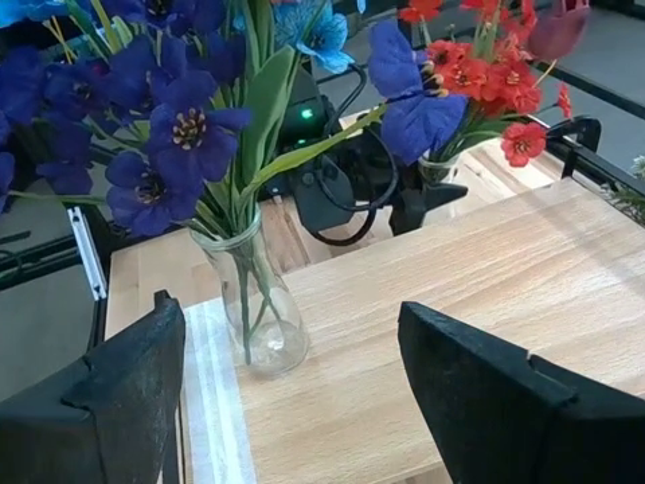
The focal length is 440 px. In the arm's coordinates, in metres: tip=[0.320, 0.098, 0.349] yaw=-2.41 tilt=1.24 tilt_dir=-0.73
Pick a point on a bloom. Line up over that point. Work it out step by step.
Bloom: pixel (149, 202)
Where the gripper would land: below the image
Error right in the image ≈ -0.048 m
Error up in the image ≈ 0.055 m
Image right, in the arm's axes = (cos(yaw), sin(yaw)) = (cos(-2.41), sin(-2.41)) = (-0.744, -0.668)
Image up, in the arm's axes = (-sin(yaw), cos(yaw)) = (0.668, -0.744)
Move = error right · image right + error up · image up = -0.048 · (-0.744, -0.668) + 0.055 · (0.668, -0.744) = (0.072, -0.009) m
New position = tip + move = (0.320, 0.098) + (0.072, -0.009) = (0.392, 0.089) m
Distance to move = √(0.072² + (-0.009)²) = 0.073 m
Lined up before the move (within 0.02 m)? 0.073 ≥ 0.02, so no
